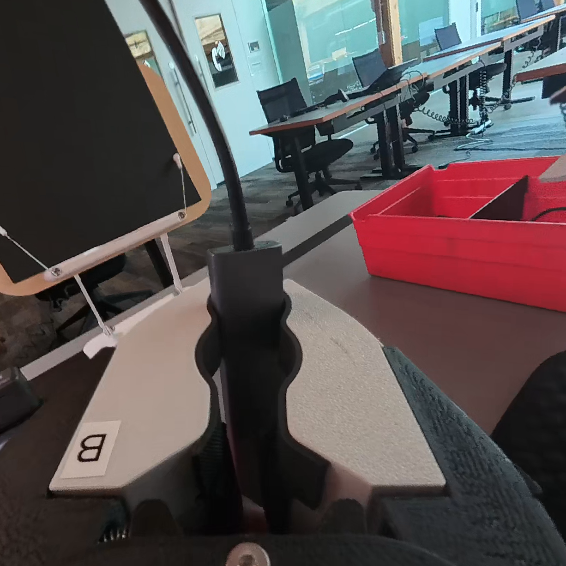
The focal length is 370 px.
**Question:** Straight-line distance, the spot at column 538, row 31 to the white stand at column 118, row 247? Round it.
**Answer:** about 529 centimeters

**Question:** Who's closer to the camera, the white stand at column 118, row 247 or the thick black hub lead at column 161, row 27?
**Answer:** the thick black hub lead

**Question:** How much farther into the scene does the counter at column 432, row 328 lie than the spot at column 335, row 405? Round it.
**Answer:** about 36 centimeters

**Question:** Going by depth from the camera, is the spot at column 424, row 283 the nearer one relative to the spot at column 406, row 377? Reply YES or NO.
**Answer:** NO

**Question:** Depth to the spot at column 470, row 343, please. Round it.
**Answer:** about 40 centimeters

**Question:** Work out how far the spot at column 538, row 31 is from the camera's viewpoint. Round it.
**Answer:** about 426 centimeters

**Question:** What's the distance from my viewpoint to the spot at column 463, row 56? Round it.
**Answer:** about 352 centimeters

